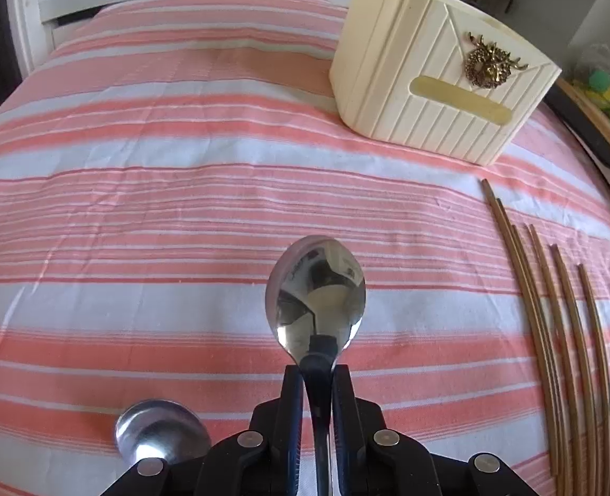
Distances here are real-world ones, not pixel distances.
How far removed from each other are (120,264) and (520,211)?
303 millimetres

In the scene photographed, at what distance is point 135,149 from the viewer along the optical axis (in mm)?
192

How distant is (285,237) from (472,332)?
0.119m

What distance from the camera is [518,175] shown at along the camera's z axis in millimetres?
277

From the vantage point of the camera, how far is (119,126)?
0.202m

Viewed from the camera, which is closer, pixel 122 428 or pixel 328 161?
pixel 122 428

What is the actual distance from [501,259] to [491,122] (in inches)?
4.52

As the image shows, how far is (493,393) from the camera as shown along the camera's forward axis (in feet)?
0.478

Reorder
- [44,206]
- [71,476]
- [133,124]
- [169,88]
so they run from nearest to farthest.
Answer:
[71,476], [44,206], [133,124], [169,88]

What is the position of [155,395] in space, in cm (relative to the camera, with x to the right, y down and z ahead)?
(-6.4, 6.1, 11.8)

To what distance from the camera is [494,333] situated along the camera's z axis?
0.551 feet

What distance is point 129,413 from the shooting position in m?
0.091

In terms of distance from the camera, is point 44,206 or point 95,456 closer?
point 95,456

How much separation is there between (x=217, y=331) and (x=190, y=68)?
0.250m

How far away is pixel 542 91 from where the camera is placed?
0.191 m

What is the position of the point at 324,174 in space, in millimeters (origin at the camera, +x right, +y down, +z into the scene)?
(12, -48, 208)

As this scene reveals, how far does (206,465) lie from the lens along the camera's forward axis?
0.059 m
